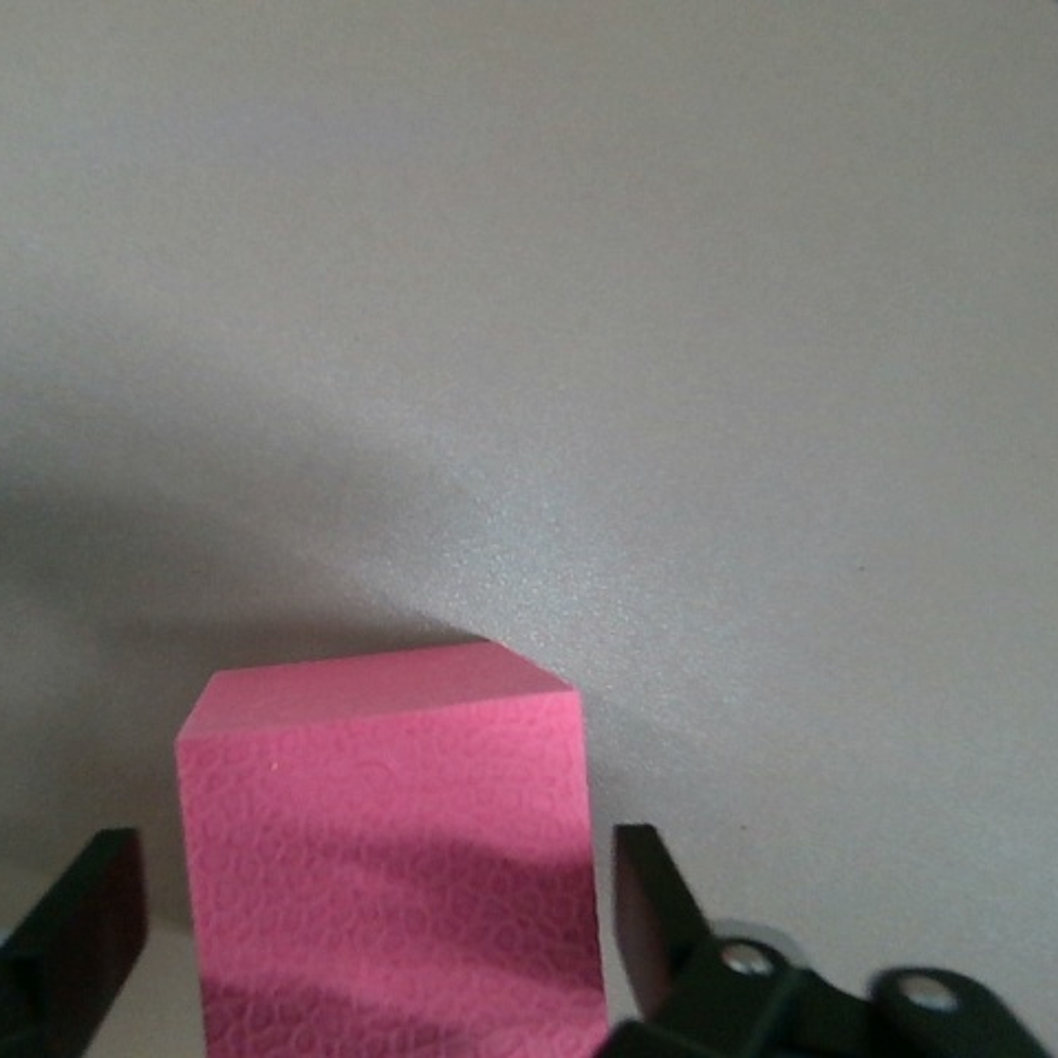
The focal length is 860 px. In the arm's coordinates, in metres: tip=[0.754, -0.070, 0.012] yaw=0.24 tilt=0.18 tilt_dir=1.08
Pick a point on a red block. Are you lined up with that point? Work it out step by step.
Red block: at (391, 838)
Going straight down, the gripper lands at: (381, 842)
Error right in the picture ≈ -0.002 m
Error up in the picture ≈ 0.015 m
Picture right, in the arm's axes = (cos(yaw), sin(yaw)) = (cos(0.24), sin(0.24)) = (0.971, 0.238)
Picture up, in the arm's axes = (-sin(yaw), cos(yaw)) = (-0.238, 0.971)
Move = error right * picture right + error up * picture up = -0.002 * (0.971, 0.238) + 0.015 * (-0.238, 0.971) = (-0.006, 0.014) m
New position = tip + move = (0.754, -0.070) + (-0.006, 0.014) = (0.748, -0.056) m
Distance to move = sqrt((-0.006)^2 + 0.014^2) = 0.015 m
Lined up (within 0.02 m)? 0.015 < 0.02, so yes
